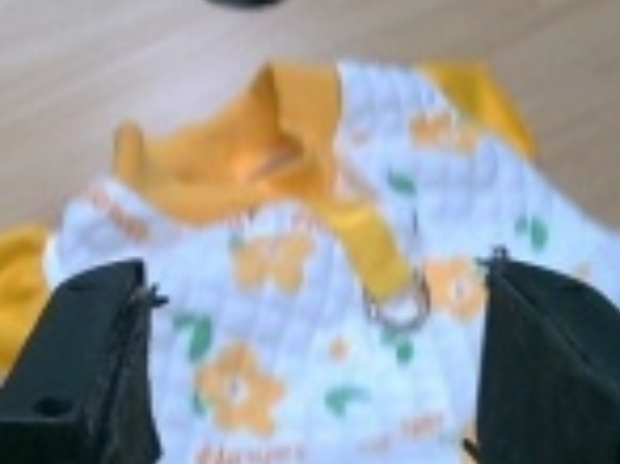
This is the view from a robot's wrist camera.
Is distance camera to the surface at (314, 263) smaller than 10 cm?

no

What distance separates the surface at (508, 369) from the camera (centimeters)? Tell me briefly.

It's 9.7 cm away.

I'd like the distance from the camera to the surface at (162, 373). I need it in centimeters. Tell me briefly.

Its depth is about 26.1 cm.

